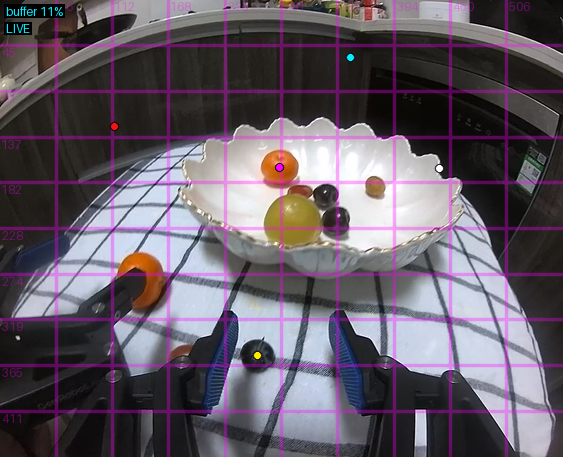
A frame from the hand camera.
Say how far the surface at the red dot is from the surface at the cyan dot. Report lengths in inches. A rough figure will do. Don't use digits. Thirty inches
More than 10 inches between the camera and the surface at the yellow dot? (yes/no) No
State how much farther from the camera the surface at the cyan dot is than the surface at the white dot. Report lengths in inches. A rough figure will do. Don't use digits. Fifteen inches
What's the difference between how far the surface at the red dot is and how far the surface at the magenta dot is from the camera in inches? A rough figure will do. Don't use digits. Ten inches
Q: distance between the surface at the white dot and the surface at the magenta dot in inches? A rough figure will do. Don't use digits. Eight inches
